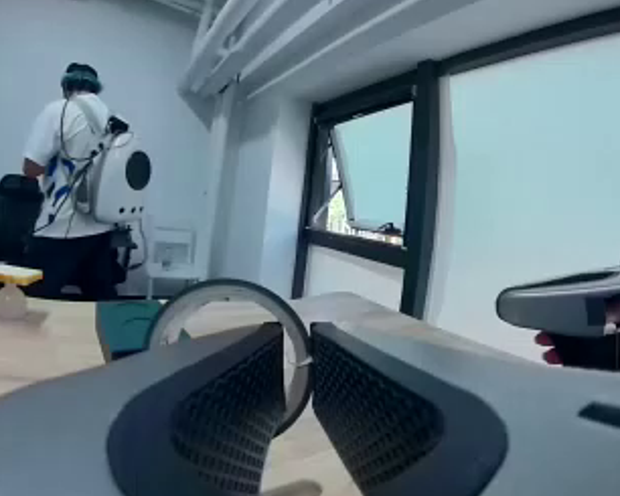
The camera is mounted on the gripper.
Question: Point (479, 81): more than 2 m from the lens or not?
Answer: Nope

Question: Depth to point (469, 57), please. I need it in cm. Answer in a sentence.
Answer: The z-distance from the camera to point (469, 57) is 107.0 cm.

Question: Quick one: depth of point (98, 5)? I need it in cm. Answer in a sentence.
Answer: Seen from the camera, point (98, 5) lies at a depth of 184.0 cm.

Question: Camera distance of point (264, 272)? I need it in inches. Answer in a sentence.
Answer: Along the camera's viewing axis, point (264, 272) is 79.6 in out.

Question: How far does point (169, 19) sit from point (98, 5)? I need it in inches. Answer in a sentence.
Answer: In the real scene, point (98, 5) and point (169, 19) are separated by 27.4 in, point to point.

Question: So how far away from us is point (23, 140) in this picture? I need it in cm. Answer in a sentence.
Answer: The depth of point (23, 140) is 179.4 cm.

